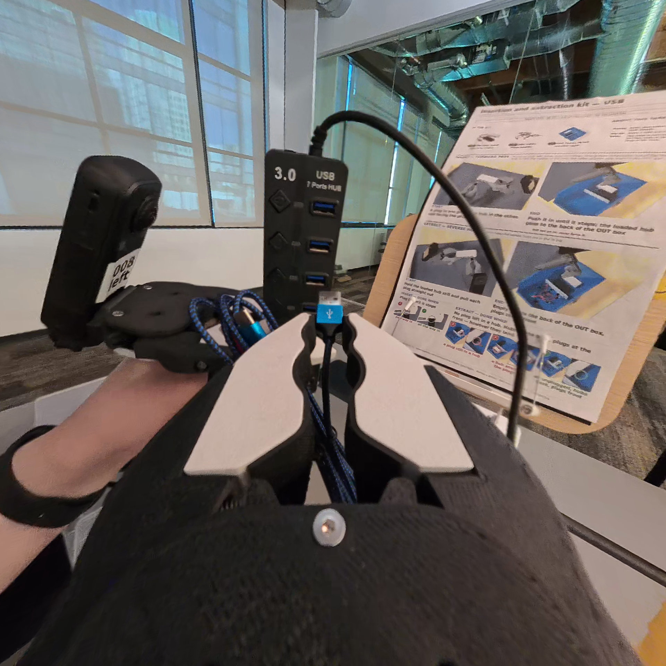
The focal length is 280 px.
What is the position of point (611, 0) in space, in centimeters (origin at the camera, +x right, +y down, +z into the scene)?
(236.1, -282.3, 237.0)

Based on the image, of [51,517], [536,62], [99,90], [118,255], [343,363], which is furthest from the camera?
[536,62]

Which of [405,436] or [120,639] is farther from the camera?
[405,436]

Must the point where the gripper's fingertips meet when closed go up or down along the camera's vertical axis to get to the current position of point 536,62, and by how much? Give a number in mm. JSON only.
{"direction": "up", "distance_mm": 3799}

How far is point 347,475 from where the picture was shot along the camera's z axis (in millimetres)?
125

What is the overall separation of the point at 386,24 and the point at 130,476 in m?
3.496

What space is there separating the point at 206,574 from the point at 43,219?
291.5 cm

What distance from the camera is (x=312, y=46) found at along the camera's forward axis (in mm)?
2658

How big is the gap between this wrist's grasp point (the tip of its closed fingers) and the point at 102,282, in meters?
0.135

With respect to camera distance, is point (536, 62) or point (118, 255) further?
point (536, 62)

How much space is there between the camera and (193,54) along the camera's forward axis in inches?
92.65

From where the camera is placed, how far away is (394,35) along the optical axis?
233.9 centimetres

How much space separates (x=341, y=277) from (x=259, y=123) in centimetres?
209.2

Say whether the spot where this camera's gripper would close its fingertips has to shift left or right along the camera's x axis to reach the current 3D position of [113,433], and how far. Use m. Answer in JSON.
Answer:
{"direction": "left", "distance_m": 0.139}

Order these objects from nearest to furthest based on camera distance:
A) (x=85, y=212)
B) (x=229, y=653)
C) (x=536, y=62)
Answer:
1. (x=229, y=653)
2. (x=85, y=212)
3. (x=536, y=62)

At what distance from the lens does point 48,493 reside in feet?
0.583

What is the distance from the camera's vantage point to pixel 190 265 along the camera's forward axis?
279.2cm

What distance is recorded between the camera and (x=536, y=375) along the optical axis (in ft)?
1.132

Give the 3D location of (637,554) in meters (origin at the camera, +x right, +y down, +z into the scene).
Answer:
(0.360, 0.262, 0.330)

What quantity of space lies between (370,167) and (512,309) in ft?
17.298

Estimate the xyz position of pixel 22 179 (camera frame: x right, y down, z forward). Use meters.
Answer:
(-2.048, -1.013, 1.844)

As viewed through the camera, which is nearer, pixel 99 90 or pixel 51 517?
pixel 51 517

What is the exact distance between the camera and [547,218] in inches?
13.97

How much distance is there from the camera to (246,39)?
2.627 metres

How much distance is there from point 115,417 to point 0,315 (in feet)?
9.040

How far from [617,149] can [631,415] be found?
7.294 ft

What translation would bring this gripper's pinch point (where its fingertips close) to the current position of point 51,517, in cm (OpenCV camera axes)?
(-18.1, 12.6, 3.6)
